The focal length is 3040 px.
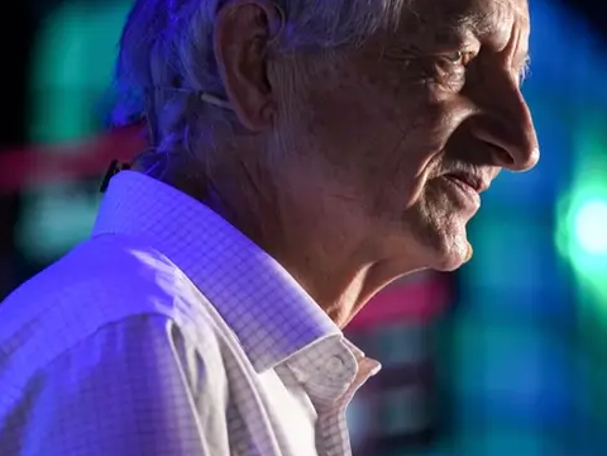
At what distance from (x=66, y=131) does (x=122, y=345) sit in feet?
22.1

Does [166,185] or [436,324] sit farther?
[436,324]

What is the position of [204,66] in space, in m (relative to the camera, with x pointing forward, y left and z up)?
(1.94, 0.06, 0.10)

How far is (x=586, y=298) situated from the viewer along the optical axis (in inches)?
312

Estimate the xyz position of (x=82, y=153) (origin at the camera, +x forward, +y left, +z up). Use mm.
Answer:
(8120, 589, 198)

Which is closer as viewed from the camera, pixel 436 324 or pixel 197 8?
pixel 197 8

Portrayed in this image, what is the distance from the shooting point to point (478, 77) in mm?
1989

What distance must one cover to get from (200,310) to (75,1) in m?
6.57

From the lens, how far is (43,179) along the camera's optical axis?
8124 mm

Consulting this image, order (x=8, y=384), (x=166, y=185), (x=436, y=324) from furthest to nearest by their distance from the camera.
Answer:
(x=436, y=324) → (x=166, y=185) → (x=8, y=384)

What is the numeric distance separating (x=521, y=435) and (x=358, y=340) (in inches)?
19.8

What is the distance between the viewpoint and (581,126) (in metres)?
8.03

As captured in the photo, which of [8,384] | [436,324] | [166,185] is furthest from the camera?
[436,324]

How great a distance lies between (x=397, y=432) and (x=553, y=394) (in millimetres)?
429

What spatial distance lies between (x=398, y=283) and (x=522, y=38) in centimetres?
567

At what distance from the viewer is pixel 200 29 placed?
193cm

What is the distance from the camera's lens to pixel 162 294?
1.53 metres

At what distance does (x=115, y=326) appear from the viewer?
1449 mm

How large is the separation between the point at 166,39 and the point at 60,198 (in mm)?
6141

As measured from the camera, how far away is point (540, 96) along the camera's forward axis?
792 centimetres

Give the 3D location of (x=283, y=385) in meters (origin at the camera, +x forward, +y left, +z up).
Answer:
(1.72, 0.01, -0.09)

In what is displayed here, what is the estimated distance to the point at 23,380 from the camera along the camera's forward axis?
1434 mm
